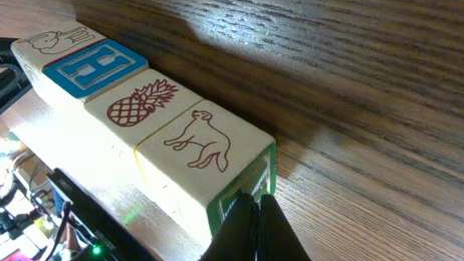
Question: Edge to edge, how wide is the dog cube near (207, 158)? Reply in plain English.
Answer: Somewhere near 40 mm.

